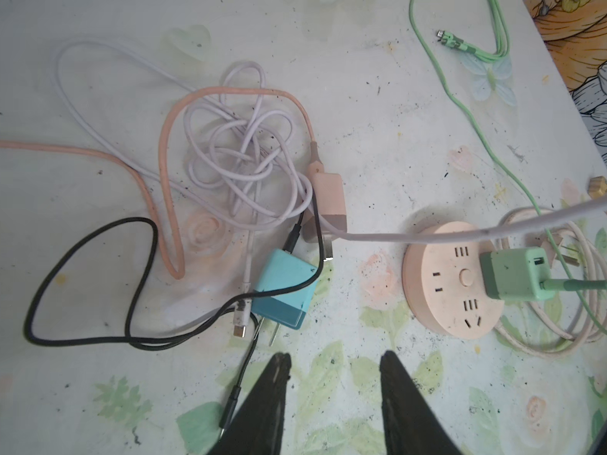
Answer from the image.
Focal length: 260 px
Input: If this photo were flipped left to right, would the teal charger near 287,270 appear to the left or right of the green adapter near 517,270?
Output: Right
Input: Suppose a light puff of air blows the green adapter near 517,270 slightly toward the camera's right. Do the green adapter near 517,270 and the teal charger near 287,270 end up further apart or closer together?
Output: Further apart
